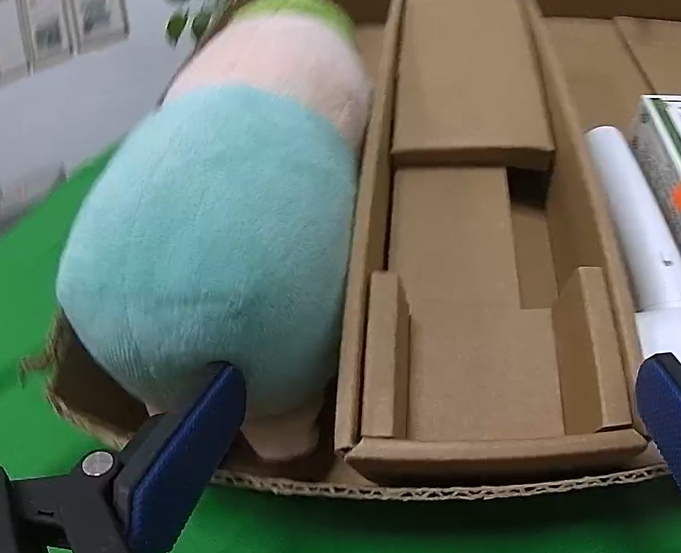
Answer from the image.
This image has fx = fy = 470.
Relative to the camera, the plush toy at (224, 227) sits at a depth of 107 mm.
Relative to the camera, pixel (146, 70) sits at a depth of 1250 mm.
Relative to the camera, pixel (270, 175) sits at a depth of 117 mm.
Relative to the camera, pixel (381, 152) sits at a depth of 159 mm.
Relative to the camera, the white hair dryer at (675, 288) sits at a depth of 135 mm.
Relative to the camera, the long brown cardboard insert at (476, 227) sits at a depth of 156 mm.
